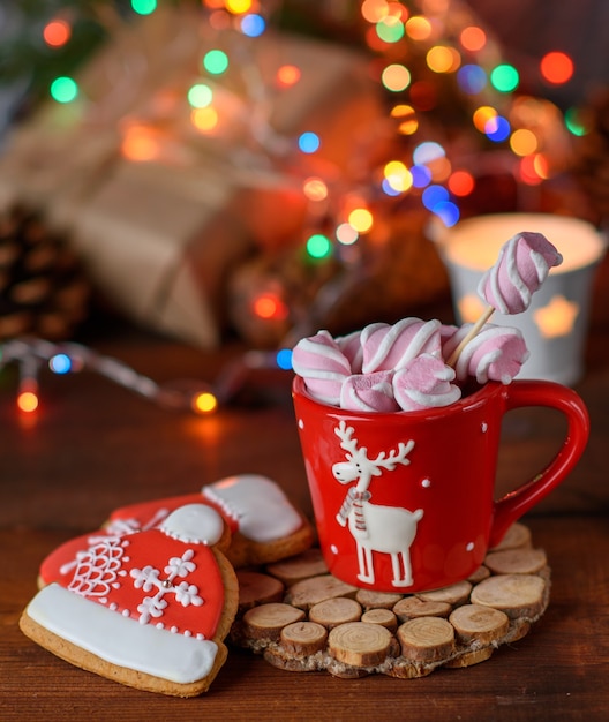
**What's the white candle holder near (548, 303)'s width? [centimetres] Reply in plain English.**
Approximately 9.1 centimeters.

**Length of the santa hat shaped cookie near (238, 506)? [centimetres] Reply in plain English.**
Maybe 11.4 centimeters.

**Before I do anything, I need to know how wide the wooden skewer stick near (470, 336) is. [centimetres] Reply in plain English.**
About 0.3 centimeters, judging by the image.

